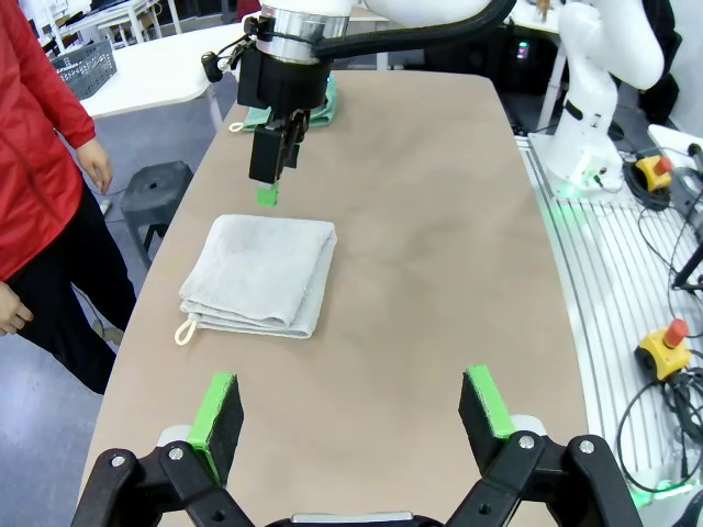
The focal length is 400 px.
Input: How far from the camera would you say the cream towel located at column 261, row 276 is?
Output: Roughly 21.0 in from the viewpoint.
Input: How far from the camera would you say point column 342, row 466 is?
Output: Roughly 15.2 in from the viewpoint.
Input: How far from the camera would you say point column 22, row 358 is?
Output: Roughly 56.0 in from the viewpoint.
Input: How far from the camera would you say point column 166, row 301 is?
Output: Roughly 20.5 in from the viewpoint.
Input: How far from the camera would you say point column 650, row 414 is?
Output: Roughly 19.8 in from the viewpoint.
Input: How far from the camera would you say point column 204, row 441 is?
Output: Roughly 3.8 in from the viewpoint.
